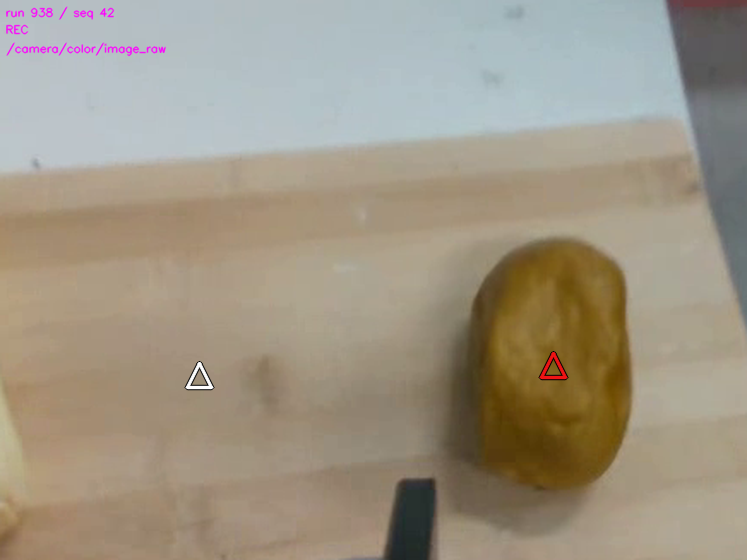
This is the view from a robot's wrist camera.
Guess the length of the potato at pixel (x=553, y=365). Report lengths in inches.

3.6 inches

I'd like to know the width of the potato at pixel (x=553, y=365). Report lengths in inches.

2.2 inches

